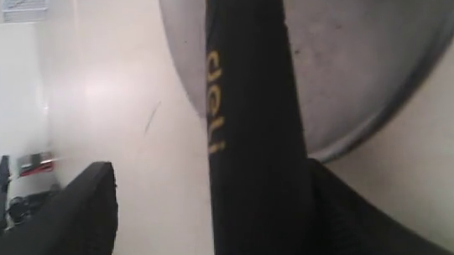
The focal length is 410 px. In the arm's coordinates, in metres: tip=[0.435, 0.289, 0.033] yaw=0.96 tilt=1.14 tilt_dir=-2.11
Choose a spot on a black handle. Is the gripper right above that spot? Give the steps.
Black handle: pixel (251, 101)
Where the gripper would land: (349, 150)
Gap right in the picture ~ 0.018 m (measured in the arm's xy plane; from this camera angle, the point appears left of the landing spot)
Gap up in the picture ~ 0.038 m
Picture right, in the arm's axes = (cos(yaw), sin(yaw)) = (cos(0.96), sin(0.96)) = (0.574, 0.819)
Picture up, in the arm's axes = (-sin(yaw), cos(yaw)) = (-0.819, 0.574)
Move = gap right * picture right + gap up * picture up = 0.018 * (0.574, 0.819) + 0.038 * (-0.819, 0.574) = (-0.021, 0.037) m
Target = tip + move = (0.435, 0.289) + (-0.021, 0.037) = (0.414, 0.326) m
Length of the move = sqrt((-0.021)**2 + 0.037**2) = 0.043 m
Lined up (within 0.02 m)? 0.043 >= 0.02, so no
